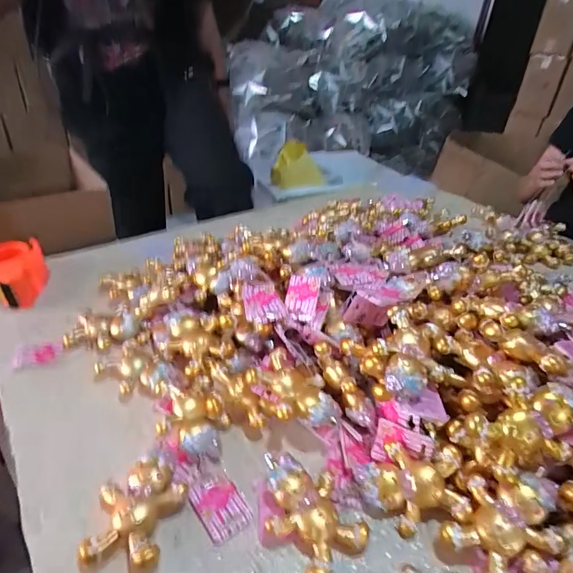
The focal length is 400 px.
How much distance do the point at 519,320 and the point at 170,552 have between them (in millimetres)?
439

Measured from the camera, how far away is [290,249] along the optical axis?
565 millimetres

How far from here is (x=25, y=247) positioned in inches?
29.10

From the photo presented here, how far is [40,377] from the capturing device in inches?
21.87

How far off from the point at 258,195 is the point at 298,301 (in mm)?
785

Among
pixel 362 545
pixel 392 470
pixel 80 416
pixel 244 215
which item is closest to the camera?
pixel 362 545

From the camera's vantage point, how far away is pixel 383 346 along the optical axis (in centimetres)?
44.0

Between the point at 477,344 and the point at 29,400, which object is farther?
the point at 29,400

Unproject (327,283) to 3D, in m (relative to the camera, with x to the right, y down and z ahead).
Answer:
(0.054, -0.004, 0.528)

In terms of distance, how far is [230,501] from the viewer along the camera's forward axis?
40.9 cm

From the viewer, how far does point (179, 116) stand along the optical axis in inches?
49.13

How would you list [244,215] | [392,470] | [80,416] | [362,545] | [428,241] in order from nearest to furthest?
[362,545]
[392,470]
[80,416]
[428,241]
[244,215]

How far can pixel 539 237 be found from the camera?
3.001 ft

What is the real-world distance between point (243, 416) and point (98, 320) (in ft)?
0.93

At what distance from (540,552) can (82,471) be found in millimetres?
456

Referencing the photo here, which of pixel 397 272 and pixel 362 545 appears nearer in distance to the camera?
pixel 362 545

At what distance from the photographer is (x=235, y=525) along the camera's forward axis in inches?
15.49

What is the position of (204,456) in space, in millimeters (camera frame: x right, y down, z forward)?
(-90, 188, 443)

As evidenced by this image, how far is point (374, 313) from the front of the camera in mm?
521

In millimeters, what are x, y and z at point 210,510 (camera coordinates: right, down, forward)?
(-76, 224, 400)

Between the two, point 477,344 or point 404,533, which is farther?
point 477,344

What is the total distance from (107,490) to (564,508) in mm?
441

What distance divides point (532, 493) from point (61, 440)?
50.4 cm
